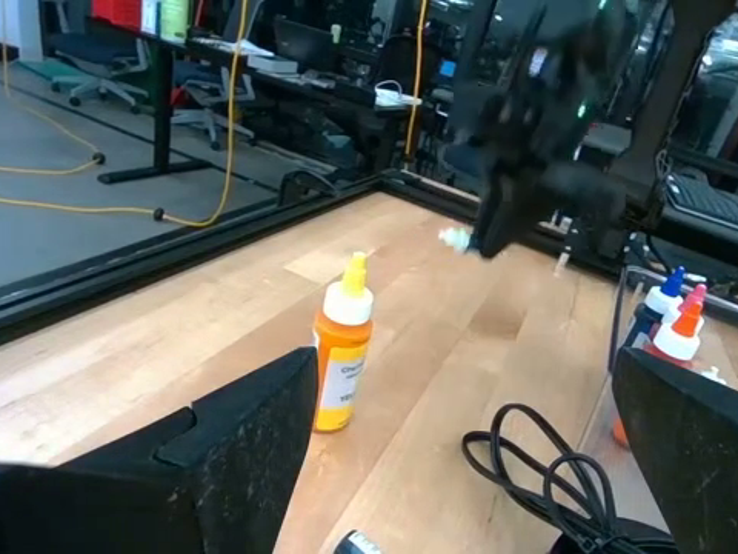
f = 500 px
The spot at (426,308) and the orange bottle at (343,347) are 22.7 cm apart.
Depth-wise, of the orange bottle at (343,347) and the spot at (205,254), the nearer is the orange bottle at (343,347).
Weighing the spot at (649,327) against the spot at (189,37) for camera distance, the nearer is the spot at (649,327).
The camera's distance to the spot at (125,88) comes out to 375.5 cm.
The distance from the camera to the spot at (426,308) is 51.1 cm.
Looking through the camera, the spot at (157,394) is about 32.5 cm away.
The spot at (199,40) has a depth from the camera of 219.6 cm.
